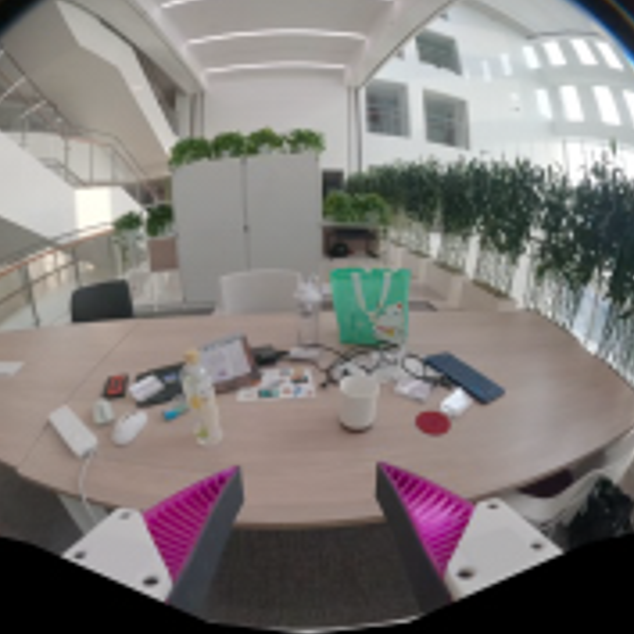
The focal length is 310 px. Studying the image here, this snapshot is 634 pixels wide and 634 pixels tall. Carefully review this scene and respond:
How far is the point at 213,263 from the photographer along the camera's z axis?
327.1cm

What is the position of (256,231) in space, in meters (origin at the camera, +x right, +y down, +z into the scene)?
(-0.637, -0.925, 3.214)

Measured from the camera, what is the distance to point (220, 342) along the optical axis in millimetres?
1029

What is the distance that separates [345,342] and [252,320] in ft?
1.423

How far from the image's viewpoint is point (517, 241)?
2641 millimetres

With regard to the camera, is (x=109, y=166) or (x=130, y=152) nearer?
(x=109, y=166)

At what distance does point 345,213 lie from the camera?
3.297m

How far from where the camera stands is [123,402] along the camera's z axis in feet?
2.457

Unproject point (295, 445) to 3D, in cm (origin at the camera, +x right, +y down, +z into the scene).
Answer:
(-4.6, 27.7, 63.7)

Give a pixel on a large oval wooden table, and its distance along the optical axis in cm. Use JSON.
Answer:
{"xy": [266, 460], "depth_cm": 59.3}

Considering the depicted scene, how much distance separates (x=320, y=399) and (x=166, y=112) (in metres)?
9.084

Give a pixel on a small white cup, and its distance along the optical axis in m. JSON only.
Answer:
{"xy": [359, 402], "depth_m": 0.645}

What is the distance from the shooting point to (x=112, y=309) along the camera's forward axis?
1.632 metres

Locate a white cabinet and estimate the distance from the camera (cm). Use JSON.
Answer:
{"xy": [248, 209], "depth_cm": 312.5}

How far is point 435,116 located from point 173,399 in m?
9.021

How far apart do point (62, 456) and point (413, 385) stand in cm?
96.7

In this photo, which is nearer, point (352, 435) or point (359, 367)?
point (352, 435)

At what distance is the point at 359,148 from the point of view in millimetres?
7473

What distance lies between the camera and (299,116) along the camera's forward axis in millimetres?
7280

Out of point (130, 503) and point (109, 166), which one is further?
point (109, 166)
